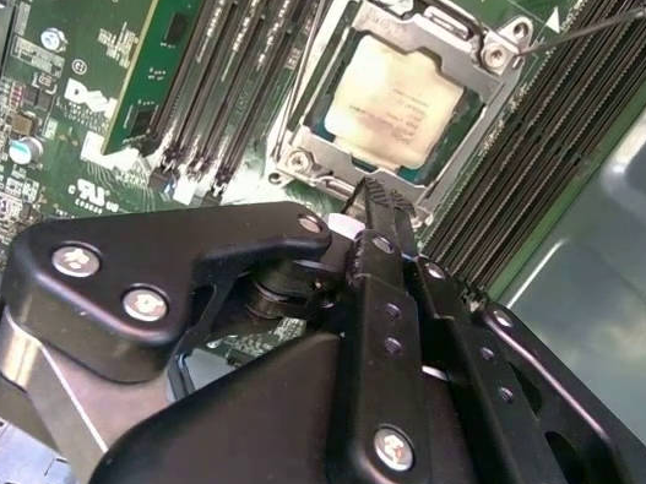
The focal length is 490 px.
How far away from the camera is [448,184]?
199 millimetres

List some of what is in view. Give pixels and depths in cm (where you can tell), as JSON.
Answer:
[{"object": "silver cpu cover", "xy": [440, 31], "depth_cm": 17.0}, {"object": "thin locking lever", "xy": [622, 21]}]

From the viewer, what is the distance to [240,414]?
6.4cm

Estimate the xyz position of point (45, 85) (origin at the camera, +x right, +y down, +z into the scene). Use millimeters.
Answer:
(-103, -59, 184)

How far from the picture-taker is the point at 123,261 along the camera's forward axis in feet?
0.24

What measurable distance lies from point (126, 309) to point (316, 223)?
59 millimetres

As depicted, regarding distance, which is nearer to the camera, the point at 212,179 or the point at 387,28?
the point at 387,28

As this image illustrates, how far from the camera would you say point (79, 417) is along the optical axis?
0.06 metres

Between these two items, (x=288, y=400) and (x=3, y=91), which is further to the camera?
(x=3, y=91)

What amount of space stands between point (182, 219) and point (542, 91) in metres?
0.15

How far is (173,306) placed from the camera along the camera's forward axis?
7.1cm

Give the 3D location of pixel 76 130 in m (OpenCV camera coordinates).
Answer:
(-0.096, -0.043, 0.192)

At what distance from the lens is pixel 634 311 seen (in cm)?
15.8

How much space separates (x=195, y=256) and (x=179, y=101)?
0.385ft

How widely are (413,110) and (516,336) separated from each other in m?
0.10

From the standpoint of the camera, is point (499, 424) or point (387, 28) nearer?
point (499, 424)

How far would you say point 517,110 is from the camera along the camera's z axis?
0.19 metres

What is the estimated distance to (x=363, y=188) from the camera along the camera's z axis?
0.16 metres
